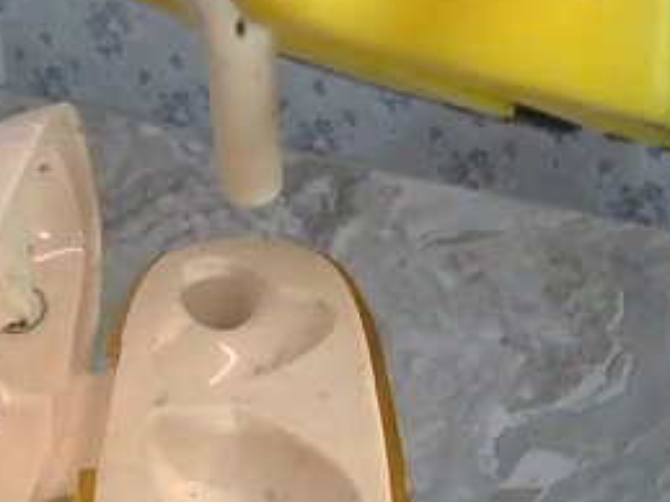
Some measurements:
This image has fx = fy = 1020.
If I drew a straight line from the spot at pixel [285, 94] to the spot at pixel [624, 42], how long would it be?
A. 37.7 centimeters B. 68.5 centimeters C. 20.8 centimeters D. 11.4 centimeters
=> B
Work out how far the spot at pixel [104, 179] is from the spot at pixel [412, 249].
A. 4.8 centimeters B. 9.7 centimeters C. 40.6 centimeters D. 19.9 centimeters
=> D
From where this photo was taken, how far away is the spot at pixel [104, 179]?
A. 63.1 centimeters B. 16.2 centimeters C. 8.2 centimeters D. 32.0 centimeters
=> A
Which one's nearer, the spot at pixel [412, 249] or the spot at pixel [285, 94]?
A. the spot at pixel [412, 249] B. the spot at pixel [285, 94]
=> A
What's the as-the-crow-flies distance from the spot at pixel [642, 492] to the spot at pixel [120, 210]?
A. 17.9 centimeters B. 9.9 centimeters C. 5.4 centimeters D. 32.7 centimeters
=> D
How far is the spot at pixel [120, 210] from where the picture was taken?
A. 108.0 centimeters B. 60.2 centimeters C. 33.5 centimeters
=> B
